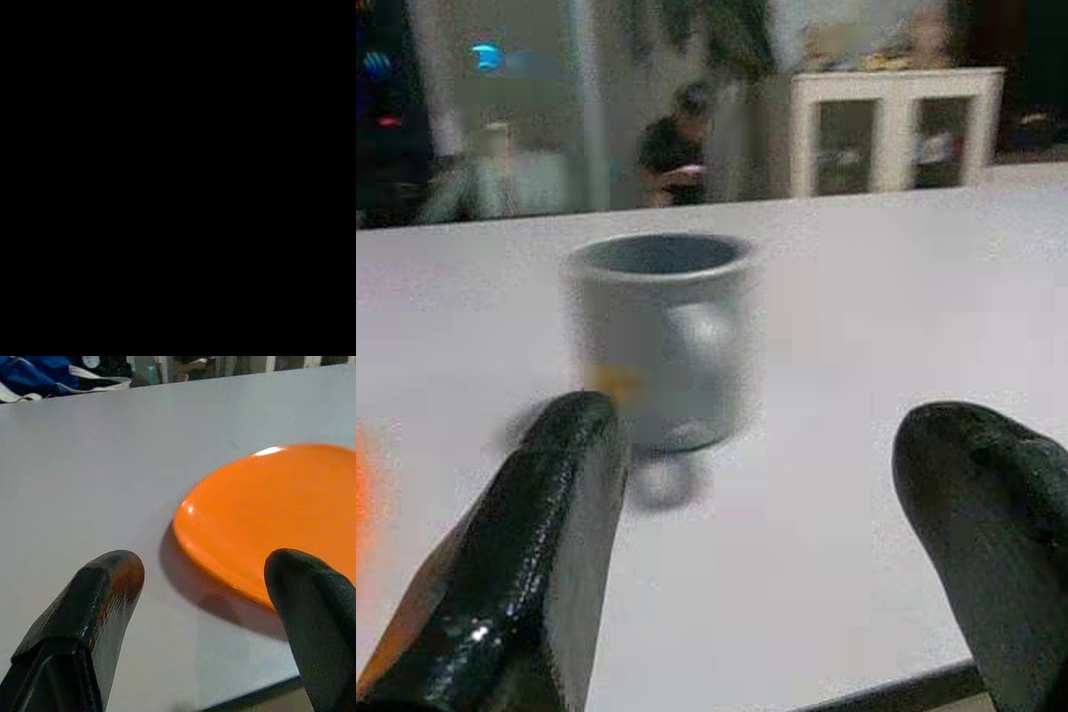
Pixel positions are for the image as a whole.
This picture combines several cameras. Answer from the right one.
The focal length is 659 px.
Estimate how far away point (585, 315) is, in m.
0.28
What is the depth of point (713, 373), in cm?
28.7
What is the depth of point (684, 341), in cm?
27.1
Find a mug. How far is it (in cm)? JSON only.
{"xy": [667, 333], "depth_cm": 26.7}
